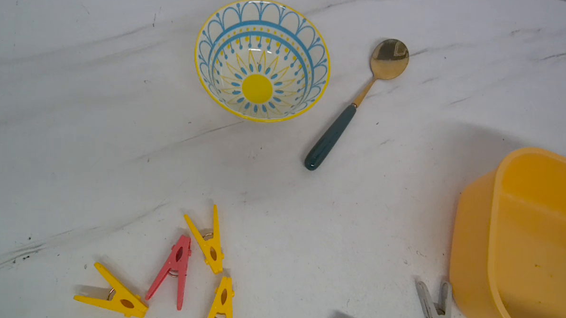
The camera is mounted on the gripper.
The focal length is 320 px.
Q: I'd like to know the width of the patterned bowl.
A: about 120 mm
Q: Depth estimate for the dark green handle, please.
A: about 313 mm
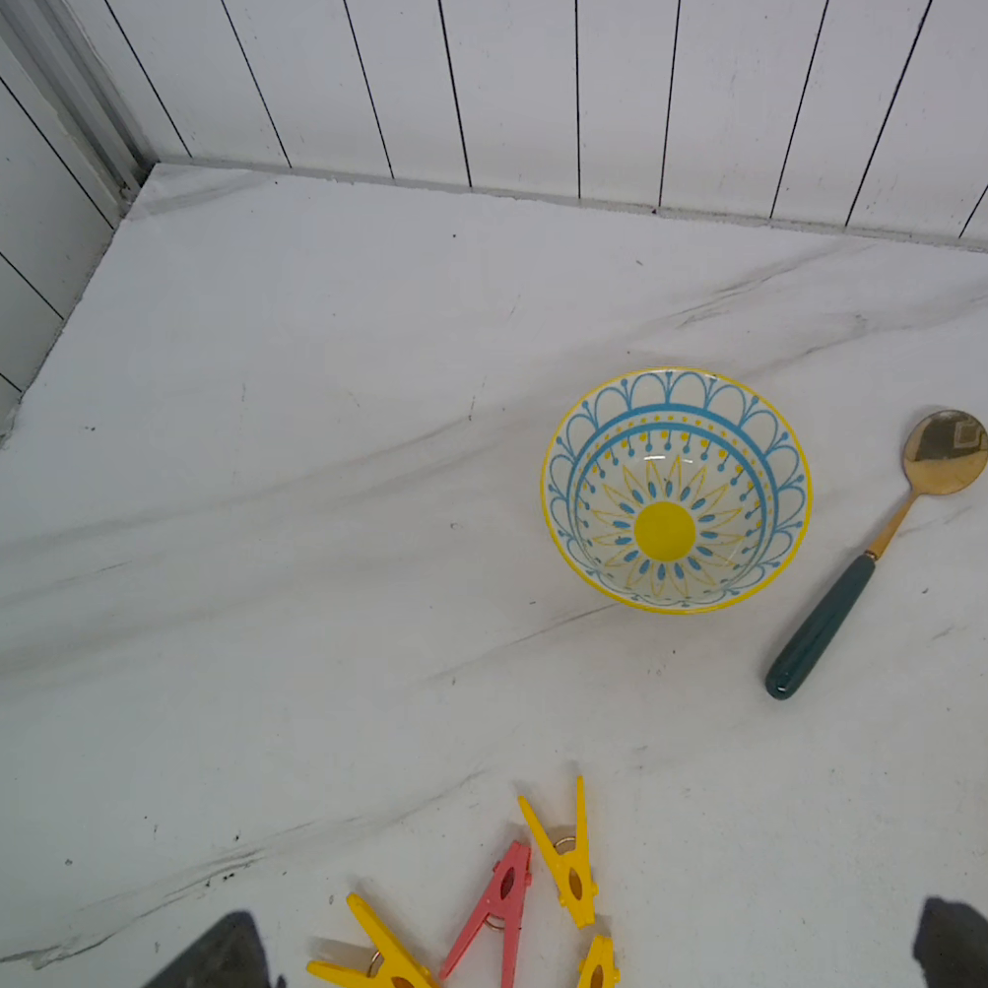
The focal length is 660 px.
Q: Depth estimate for the red clothespin at pixel (502, 902), please.
A: about 270 mm
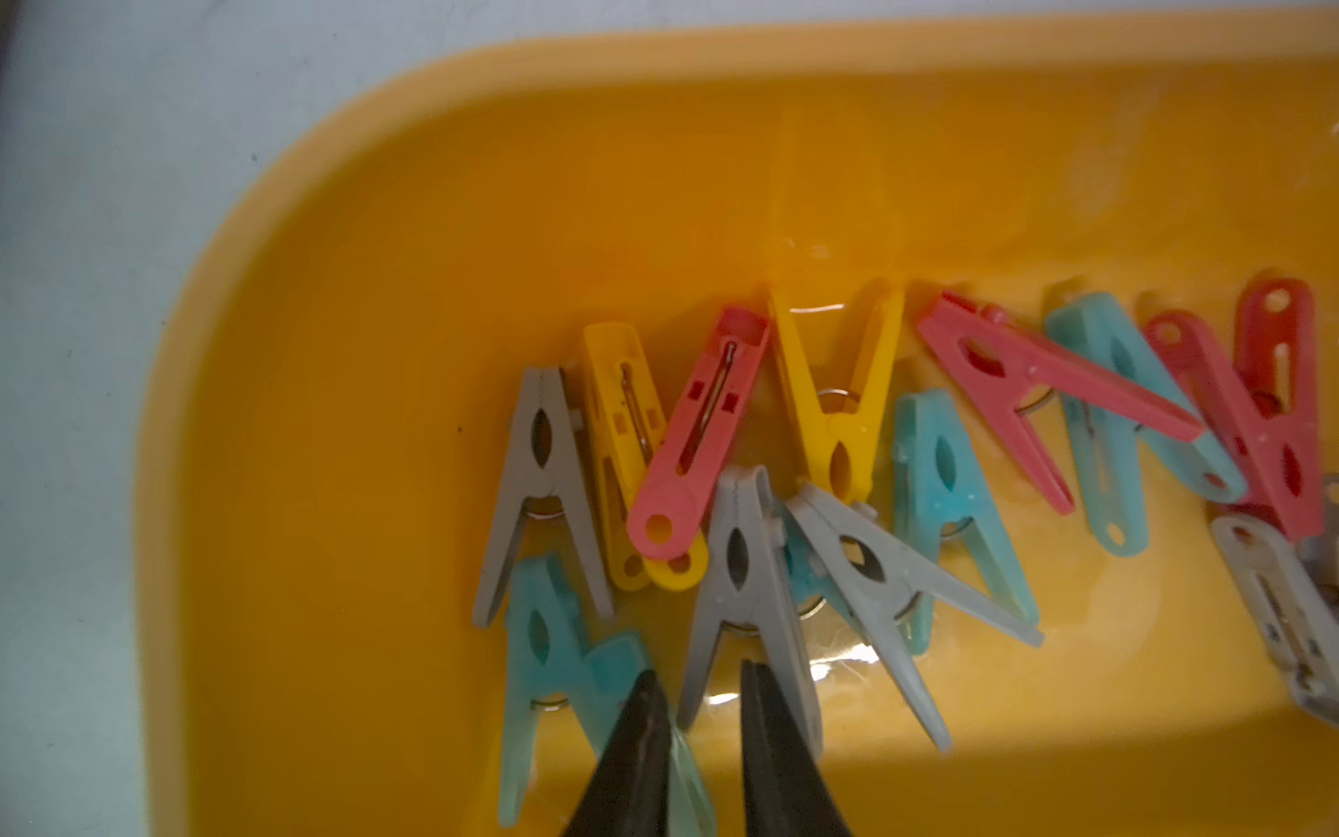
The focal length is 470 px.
Q: Depth estimate for the red clothespin at pixel (685, 466), please.
A: about 96 mm
